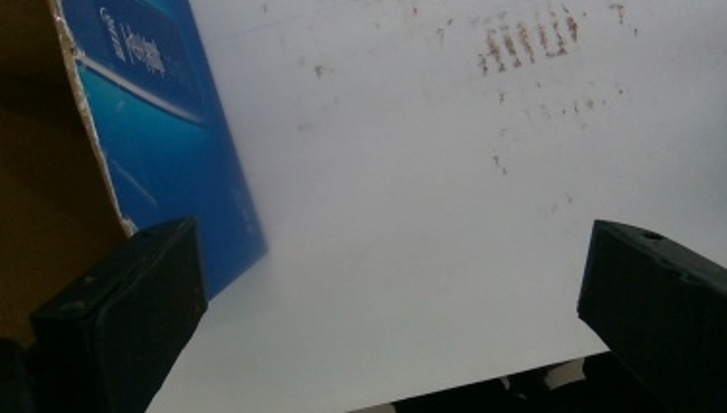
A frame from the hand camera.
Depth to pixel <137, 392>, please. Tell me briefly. It's 69 millimeters away.
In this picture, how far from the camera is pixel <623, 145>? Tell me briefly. About 307 millimeters from the camera.
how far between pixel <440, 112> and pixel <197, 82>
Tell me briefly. About 167 millimeters.
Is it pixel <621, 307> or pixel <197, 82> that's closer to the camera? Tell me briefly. Pixel <621, 307> is closest.
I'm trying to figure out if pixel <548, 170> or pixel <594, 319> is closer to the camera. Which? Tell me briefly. That's pixel <594, 319>.
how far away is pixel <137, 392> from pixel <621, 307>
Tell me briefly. Best guess: 91 millimeters.
